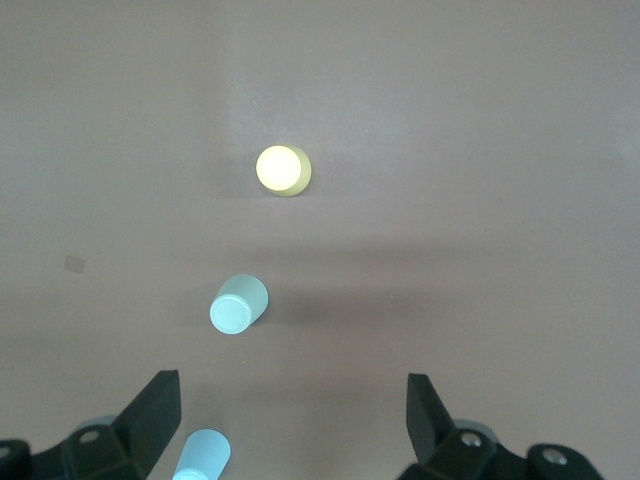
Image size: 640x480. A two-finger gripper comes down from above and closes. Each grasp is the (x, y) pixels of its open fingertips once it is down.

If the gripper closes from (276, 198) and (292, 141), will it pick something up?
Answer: Yes

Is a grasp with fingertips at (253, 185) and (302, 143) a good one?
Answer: Yes

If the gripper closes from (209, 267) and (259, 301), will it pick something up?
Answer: No

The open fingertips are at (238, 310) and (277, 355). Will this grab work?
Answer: No

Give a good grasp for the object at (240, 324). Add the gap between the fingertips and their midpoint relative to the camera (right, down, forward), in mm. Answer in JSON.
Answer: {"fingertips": [[214, 286], [262, 322]], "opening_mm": 84, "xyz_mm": [-119, 89, 547]}

